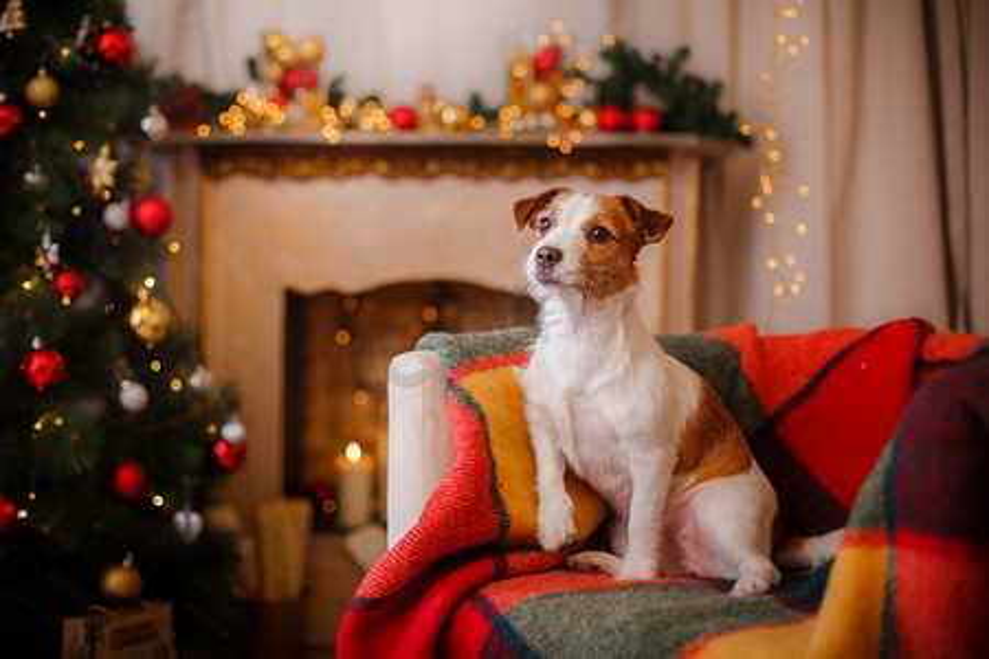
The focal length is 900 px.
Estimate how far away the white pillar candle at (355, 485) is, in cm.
292.2
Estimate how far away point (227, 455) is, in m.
2.301
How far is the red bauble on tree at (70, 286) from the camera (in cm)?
204.1
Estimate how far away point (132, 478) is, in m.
2.102
